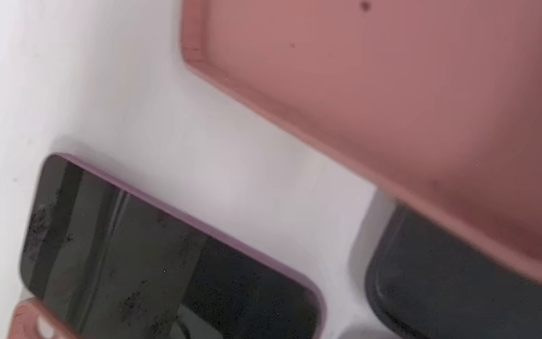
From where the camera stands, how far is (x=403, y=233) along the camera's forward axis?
15.9 centimetres

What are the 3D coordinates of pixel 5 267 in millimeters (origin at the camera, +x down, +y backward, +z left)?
(55, -242, 153)

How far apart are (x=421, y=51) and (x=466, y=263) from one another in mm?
77

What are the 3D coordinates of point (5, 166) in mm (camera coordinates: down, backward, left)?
(-1, -245, 155)

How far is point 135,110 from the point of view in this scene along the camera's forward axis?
20.7 centimetres

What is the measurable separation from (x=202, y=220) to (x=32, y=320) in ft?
0.397

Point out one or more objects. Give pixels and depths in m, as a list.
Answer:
- case (483, 28): 0.087 m
- black phone (166, 301): 0.191 m

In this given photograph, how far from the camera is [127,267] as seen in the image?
0.199 metres

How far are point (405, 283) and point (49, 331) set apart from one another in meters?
0.175

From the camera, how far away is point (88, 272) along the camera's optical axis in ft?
0.678

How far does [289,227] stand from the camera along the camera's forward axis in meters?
0.178

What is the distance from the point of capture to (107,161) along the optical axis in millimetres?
213

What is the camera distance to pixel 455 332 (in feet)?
0.503

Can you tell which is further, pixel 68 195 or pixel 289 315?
pixel 68 195

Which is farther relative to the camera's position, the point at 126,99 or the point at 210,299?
the point at 126,99

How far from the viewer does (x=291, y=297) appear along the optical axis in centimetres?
17.2

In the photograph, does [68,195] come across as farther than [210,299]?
Yes

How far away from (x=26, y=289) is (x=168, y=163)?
117 millimetres
